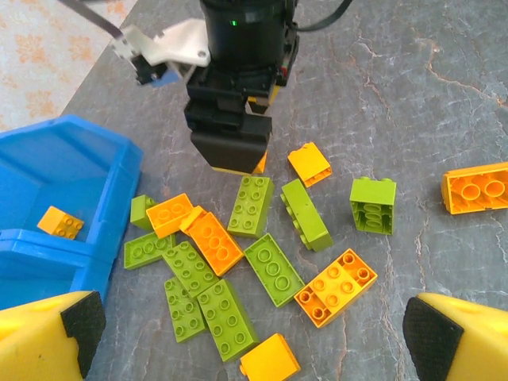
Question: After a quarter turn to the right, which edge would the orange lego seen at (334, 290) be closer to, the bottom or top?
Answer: bottom

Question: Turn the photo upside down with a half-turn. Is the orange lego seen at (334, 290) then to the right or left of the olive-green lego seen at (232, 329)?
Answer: left

